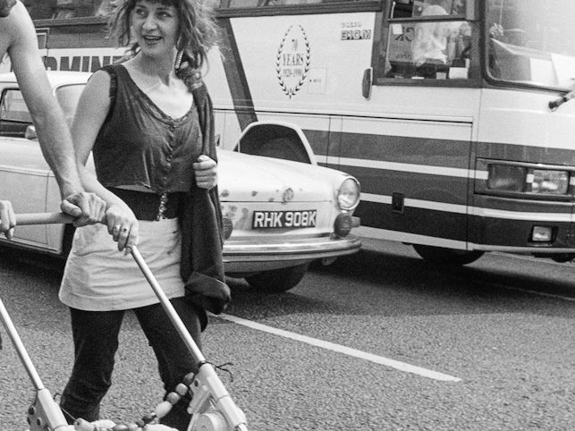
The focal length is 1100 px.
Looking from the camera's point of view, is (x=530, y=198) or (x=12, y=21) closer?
(x=12, y=21)

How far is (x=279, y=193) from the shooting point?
7.66m

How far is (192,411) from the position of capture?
122 inches

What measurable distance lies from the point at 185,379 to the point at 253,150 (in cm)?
773

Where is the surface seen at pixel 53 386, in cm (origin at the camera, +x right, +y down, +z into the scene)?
(-118, 86, 551)

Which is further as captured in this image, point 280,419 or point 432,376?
point 432,376

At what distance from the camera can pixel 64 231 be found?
779 centimetres

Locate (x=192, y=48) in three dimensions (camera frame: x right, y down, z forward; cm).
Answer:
(-33, -58, 381)

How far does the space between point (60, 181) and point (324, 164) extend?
264 inches

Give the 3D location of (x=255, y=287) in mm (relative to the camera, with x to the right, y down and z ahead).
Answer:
(-255, 567, 8724)

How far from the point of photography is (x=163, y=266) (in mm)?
3732

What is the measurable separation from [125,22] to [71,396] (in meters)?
1.31

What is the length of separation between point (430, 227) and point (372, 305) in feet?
3.17

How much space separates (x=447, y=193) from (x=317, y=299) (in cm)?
138

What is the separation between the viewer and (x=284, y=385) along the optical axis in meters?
5.74

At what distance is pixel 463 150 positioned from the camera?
29.0 ft

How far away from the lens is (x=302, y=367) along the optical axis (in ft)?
20.3

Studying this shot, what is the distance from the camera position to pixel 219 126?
11.2 meters

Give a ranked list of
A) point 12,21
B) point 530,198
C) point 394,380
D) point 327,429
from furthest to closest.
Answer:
point 530,198
point 394,380
point 327,429
point 12,21

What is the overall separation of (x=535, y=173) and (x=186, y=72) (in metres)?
5.28

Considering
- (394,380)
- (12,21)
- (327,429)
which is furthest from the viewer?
(394,380)

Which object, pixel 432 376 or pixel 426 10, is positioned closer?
pixel 432 376

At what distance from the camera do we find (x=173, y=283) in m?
3.75
